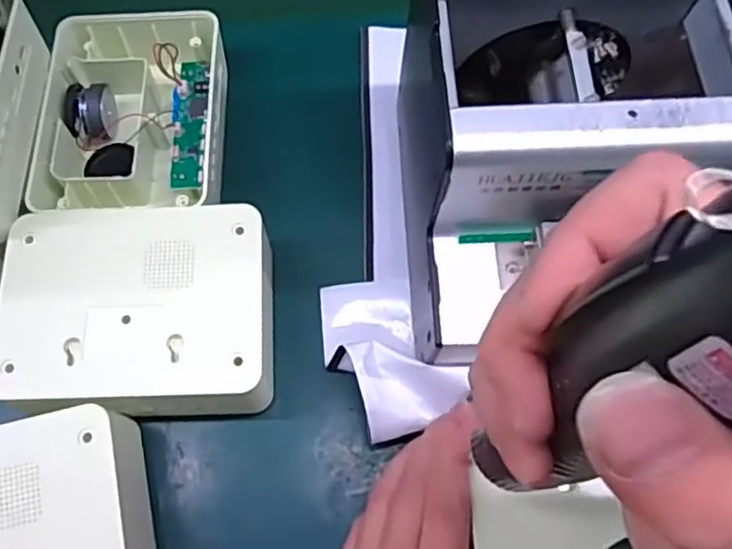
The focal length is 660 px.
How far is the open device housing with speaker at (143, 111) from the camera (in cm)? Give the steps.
Opposite edges: (40, 113), (225, 113)
True size ≈ 11.6 cm
Apparent size = 225 - 40 = 185 px
Distance from the camera = focal length × true size / apparent size = 660 × 11.6 / 185 = 41.4 cm
